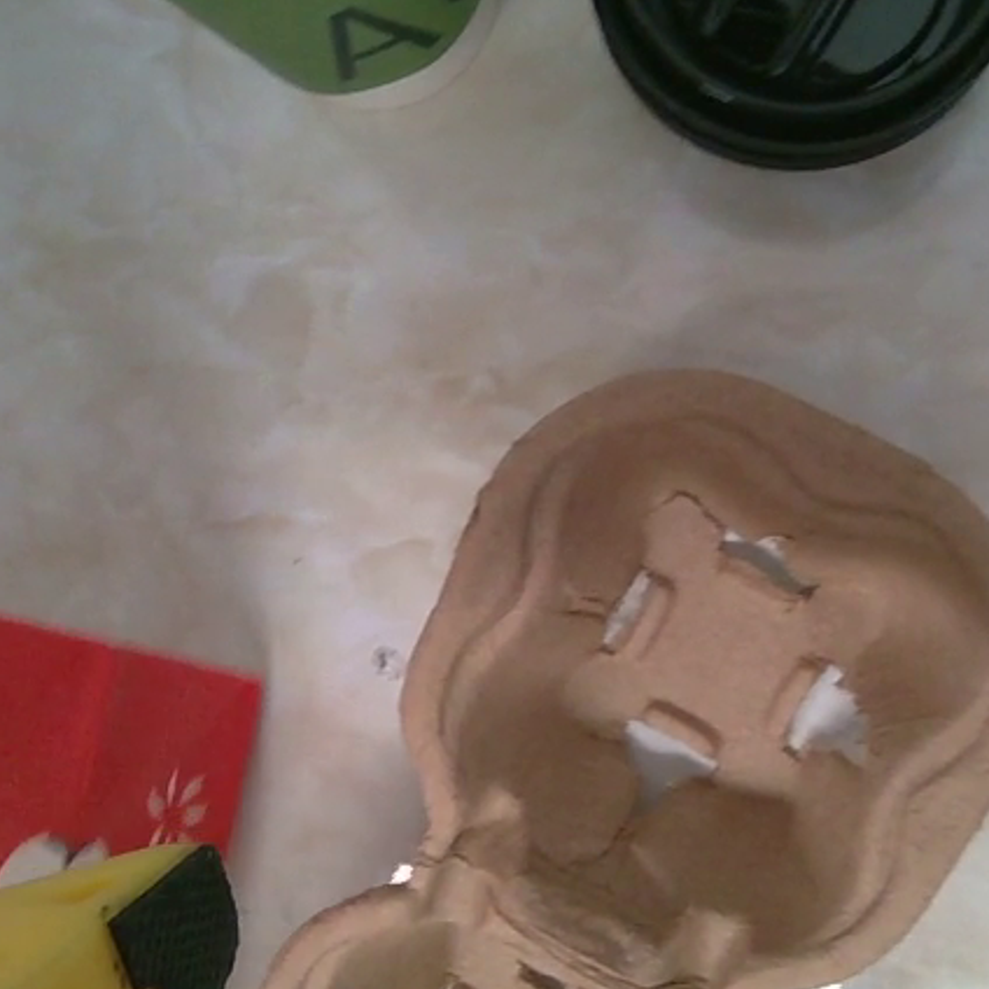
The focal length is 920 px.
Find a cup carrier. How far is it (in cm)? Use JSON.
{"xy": [749, 649], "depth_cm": 19.8}
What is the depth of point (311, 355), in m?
0.225
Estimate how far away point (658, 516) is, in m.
0.194
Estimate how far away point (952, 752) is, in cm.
16.5
